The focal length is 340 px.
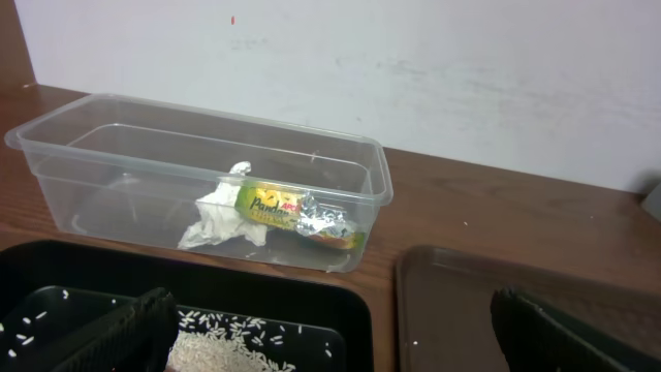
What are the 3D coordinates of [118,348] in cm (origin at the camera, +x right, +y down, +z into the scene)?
(-4.9, 3.7, 7.6)

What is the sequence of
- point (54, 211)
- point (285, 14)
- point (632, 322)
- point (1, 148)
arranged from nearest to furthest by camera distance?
point (54, 211) → point (632, 322) → point (1, 148) → point (285, 14)

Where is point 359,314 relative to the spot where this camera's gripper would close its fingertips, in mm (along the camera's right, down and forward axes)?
(21, 63, 159)

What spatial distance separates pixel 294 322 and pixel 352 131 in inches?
16.03

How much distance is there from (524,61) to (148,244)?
596 millimetres

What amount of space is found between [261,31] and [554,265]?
21.02 inches

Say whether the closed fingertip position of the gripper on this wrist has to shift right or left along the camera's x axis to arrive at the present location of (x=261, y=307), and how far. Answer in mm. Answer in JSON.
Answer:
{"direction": "left", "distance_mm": 57}

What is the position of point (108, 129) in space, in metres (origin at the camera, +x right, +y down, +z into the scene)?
(-0.251, -0.064, 0.372)

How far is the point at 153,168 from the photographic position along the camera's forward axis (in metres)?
0.265

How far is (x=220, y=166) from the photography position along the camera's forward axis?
1.326 ft

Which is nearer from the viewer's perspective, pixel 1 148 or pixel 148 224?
pixel 148 224

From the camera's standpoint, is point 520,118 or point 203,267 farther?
point 520,118

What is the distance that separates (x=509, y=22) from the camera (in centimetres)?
51.5

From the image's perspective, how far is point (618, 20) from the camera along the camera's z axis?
0.508m

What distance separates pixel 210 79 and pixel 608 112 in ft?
2.277

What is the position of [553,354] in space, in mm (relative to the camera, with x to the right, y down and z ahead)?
(46, 35, 70)

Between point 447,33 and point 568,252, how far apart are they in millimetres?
364

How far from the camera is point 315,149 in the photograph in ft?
1.276

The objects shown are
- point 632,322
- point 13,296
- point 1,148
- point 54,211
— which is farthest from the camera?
point 1,148

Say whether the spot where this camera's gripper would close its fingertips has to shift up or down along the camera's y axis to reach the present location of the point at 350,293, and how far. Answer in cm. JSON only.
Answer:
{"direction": "down", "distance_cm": 4.9}

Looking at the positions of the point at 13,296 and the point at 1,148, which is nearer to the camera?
the point at 13,296

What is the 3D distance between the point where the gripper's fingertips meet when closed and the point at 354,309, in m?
0.175

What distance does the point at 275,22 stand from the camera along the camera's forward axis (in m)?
0.530

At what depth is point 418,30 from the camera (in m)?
0.526

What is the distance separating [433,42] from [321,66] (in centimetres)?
18.4

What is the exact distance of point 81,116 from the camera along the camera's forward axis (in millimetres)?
338

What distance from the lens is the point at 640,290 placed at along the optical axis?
0.387 metres
